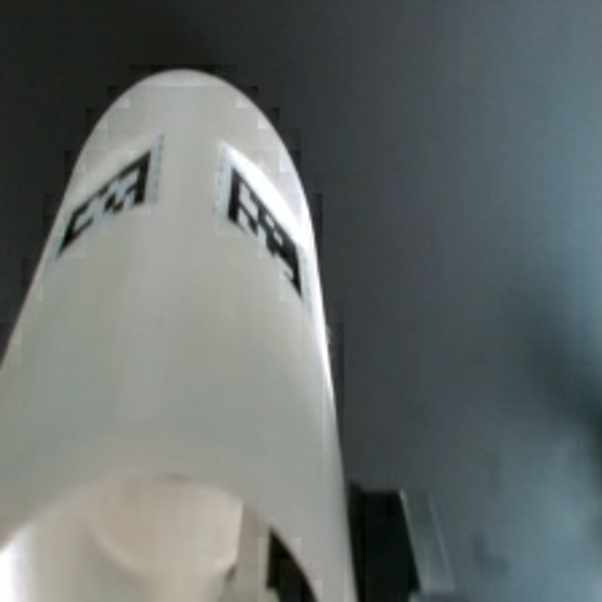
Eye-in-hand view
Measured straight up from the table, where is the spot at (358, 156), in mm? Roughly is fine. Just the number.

0

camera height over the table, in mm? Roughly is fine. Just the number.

165

